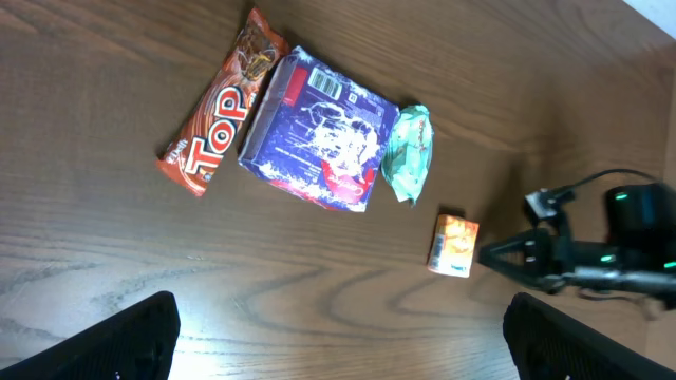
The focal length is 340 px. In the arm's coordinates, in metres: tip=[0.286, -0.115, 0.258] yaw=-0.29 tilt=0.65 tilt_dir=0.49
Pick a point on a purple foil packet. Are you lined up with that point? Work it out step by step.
Purple foil packet: at (318, 137)
Spot straight below the gripper: (207, 220)
Error right in the image ≈ 0.089 m
Error up in the image ≈ 0.079 m
Image right, in the arm's axes = (cos(yaw), sin(yaw)) = (cos(-0.29), sin(-0.29)) = (0.958, -0.286)
Image up, in the arm's axes = (-sin(yaw), cos(yaw)) = (0.286, 0.958)
Move = error right × image right + error up × image up = 0.089 × (0.958, -0.286) + 0.079 × (0.286, 0.958) = (0.108, 0.050) m
Target = tip + move = (0.286, -0.115) + (0.108, 0.050) = (0.394, -0.065) m
Length of the move = √(0.108² + 0.050²) = 0.119 m
Lined up (within 0.02 m)? 0.119 ≥ 0.02, so no
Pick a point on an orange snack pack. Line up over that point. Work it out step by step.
Orange snack pack: at (188, 163)
Spot straight below the gripper: (207, 220)
Error right in the image ≈ -0.018 m
Error up in the image ≈ 0.054 m
Image right, in the arm's axes = (cos(yaw), sin(yaw)) = (cos(-0.29), sin(-0.29)) = (0.958, -0.286)
Image up, in the arm's axes = (-sin(yaw), cos(yaw)) = (0.286, 0.958)
Move = error right × image right + error up × image up = -0.018 × (0.958, -0.286) + 0.054 × (0.286, 0.958) = (-0.002, 0.057) m
Target = tip + move = (0.286, -0.115) + (-0.002, 0.057) = (0.284, -0.058) m
Length of the move = √((-0.002)² + 0.057²) = 0.057 m
Lined up before moving (within 0.02 m)? 0.057 ≥ 0.02, so no
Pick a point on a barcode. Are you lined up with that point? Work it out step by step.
Barcode: at (322, 82)
Spot straight below the gripper: (207, 220)
Error right in the image ≈ 0.093 m
Error up in the image ≈ 0.130 m
Image right, in the arm's axes = (cos(yaw), sin(yaw)) = (cos(-0.29), sin(-0.29)) = (0.958, -0.286)
Image up, in the arm's axes = (-sin(yaw), cos(yaw)) = (0.286, 0.958)
Move = error right × image right + error up × image up = 0.093 × (0.958, -0.286) + 0.130 × (0.286, 0.958) = (0.126, 0.098) m
Target = tip + move = (0.286, -0.115) + (0.126, 0.098) = (0.412, -0.017) m
Length of the move = √(0.126² + 0.098²) = 0.160 m
Lined up (within 0.02 m)? 0.160 ≥ 0.02, so no
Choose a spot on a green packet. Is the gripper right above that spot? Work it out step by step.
Green packet: at (407, 158)
Spot straight below the gripper: (207, 220)
Error right in the image ≈ 0.201 m
Error up in the image ≈ 0.064 m
Image right, in the arm's axes = (cos(yaw), sin(yaw)) = (cos(-0.29), sin(-0.29)) = (0.958, -0.286)
Image up, in the arm's axes = (-sin(yaw), cos(yaw)) = (0.286, 0.958)
Move = error right × image right + error up × image up = 0.201 × (0.958, -0.286) + 0.064 × (0.286, 0.958) = (0.211, 0.004) m
Target = tip + move = (0.286, -0.115) + (0.211, 0.004) = (0.497, -0.111) m
Length of the move = √(0.211² + 0.004²) = 0.211 m
Lined up (within 0.02 m)? 0.211 ≥ 0.02, so no
